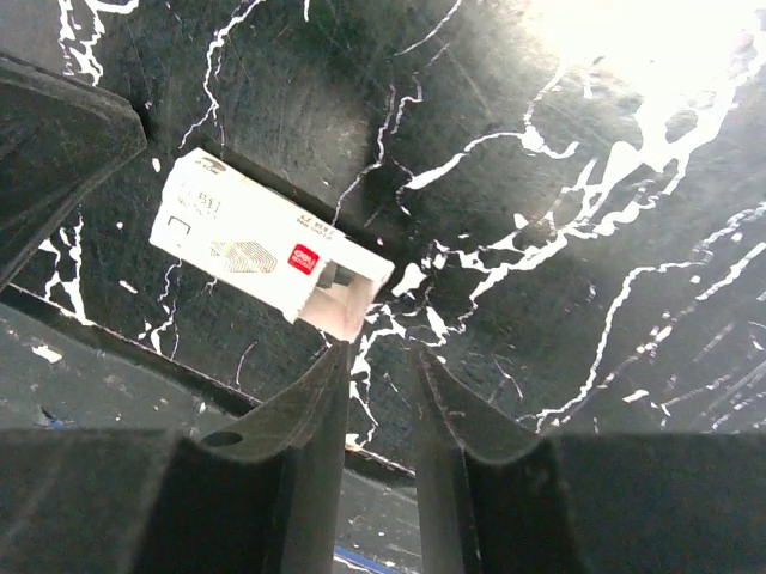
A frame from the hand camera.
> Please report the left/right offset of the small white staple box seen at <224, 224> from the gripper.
4.8cm to the left.
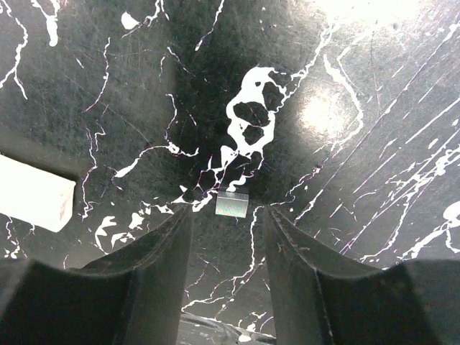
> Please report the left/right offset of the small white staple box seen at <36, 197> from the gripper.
10.3cm to the left.
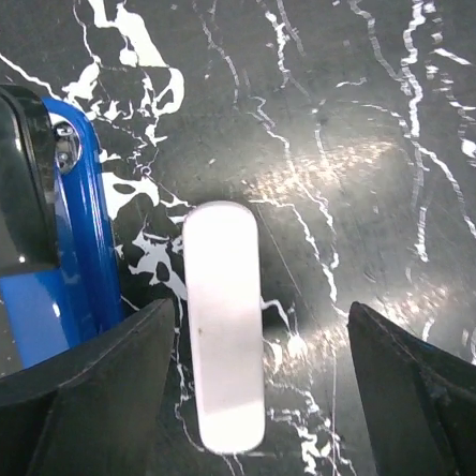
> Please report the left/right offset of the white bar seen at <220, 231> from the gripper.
1.5cm to the left.
